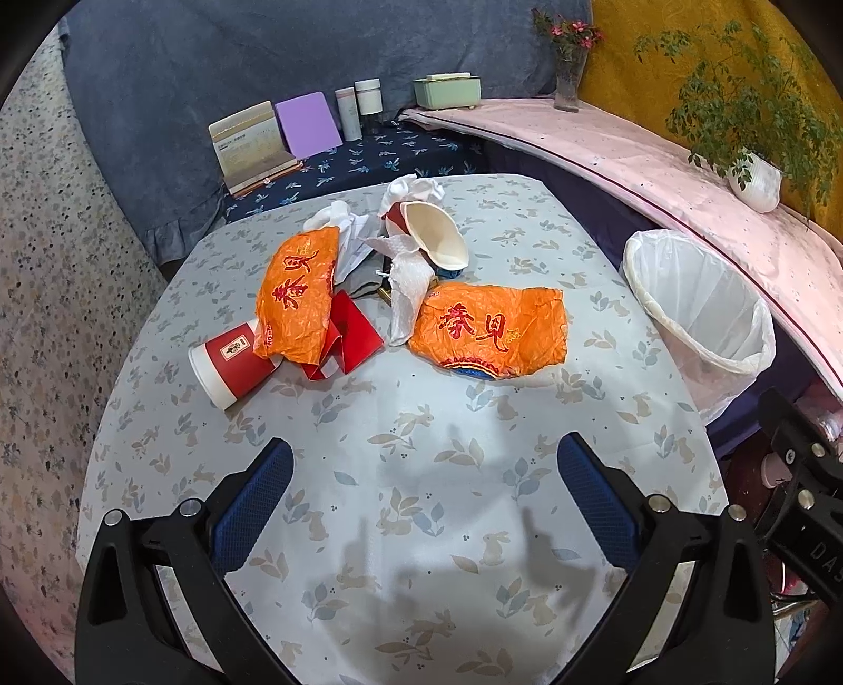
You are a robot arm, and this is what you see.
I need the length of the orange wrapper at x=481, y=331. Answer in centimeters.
12.5 centimeters.
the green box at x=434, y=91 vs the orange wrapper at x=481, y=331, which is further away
The green box.
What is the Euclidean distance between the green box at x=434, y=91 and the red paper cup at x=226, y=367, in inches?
37.8 inches.
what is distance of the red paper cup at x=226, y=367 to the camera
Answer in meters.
0.250 meters.
